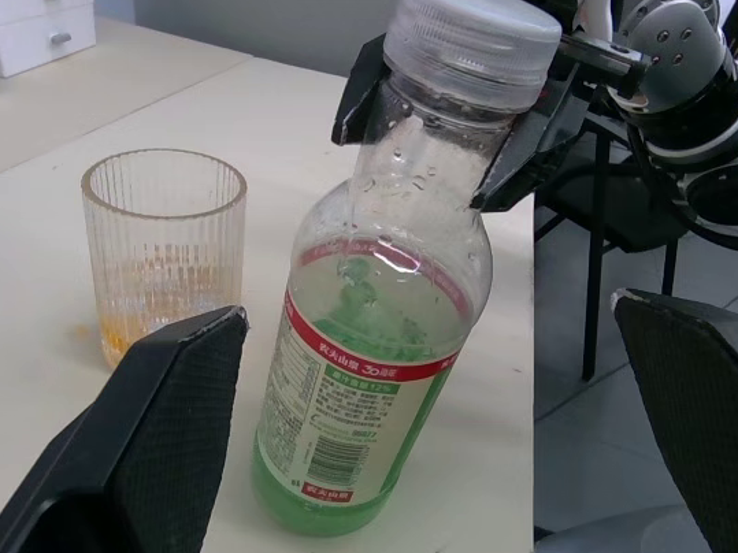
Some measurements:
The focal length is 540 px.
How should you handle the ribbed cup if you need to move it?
Keep it upright and grip gently
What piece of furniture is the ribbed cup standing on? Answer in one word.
Table
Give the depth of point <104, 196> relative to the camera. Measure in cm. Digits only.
24.2
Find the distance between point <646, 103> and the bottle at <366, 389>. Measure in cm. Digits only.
22.1
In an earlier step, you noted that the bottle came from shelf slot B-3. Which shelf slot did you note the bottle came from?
Slot B-3
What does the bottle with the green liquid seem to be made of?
Clear plastic
